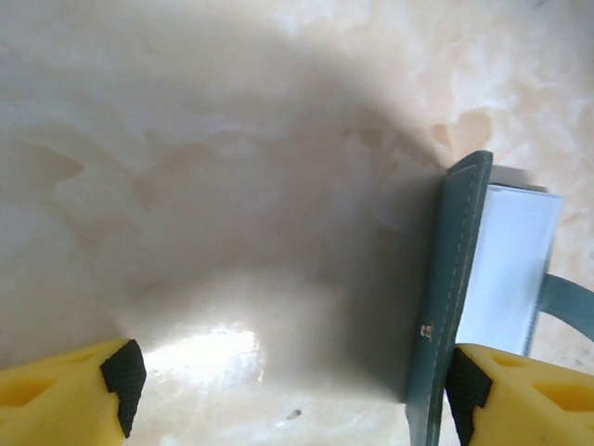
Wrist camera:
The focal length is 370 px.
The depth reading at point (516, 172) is 17.7 centimetres.
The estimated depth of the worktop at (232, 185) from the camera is 10.6 centimetres.
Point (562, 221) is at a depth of 20.8 centimetres.
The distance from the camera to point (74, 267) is 8.9 centimetres.
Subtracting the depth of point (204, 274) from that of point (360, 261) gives 2.9 centimetres.
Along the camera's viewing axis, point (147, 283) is 9.8 centimetres out.
